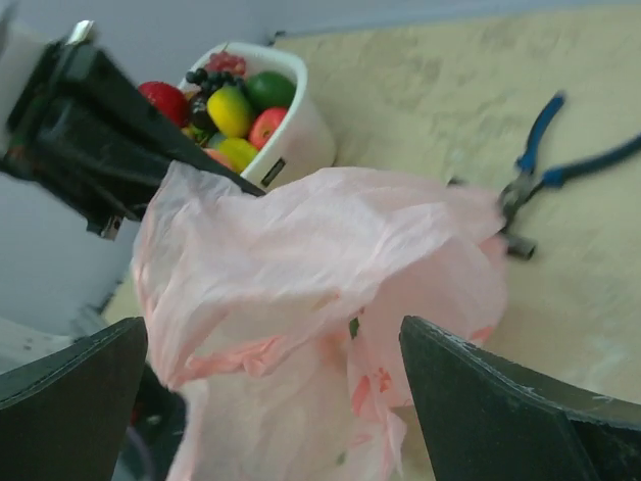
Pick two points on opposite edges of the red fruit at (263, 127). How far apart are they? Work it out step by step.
True span ≈ 6.1 cm
Endpoints: (252, 143), (278, 107)
Span in pixels = √((278 − 252)² + (143 − 107)²) = 44 px
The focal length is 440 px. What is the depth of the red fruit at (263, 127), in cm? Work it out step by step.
Distance = focal length × true span ÷ span in pixels = 440 × 6.1 ÷ 44 = 61.0 cm
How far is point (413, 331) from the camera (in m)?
0.132
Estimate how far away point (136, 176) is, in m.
0.222
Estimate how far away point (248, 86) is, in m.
0.640
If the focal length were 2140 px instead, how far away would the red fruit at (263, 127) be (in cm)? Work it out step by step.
Distance = focal length × true span ÷ span in pixels = 2140 × 6.1 ÷ 44 = 296.7 cm
